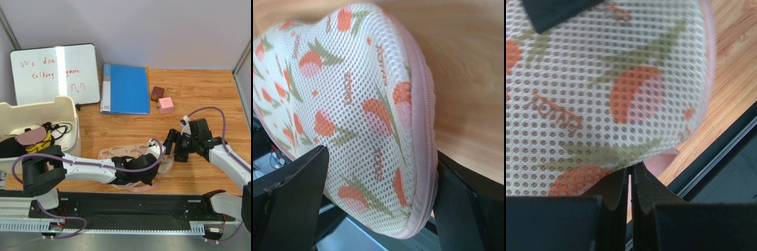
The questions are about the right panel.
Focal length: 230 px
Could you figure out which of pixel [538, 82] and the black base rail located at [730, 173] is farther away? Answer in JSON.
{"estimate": "black base rail located at [730, 173]"}

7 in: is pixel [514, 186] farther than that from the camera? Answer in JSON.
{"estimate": false}

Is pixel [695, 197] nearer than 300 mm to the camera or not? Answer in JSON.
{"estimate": true}

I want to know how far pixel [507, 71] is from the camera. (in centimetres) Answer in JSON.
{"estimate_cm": 10.8}

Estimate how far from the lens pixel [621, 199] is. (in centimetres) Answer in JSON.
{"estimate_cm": 7.7}

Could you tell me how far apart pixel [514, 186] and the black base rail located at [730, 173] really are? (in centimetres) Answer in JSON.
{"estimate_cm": 18.8}

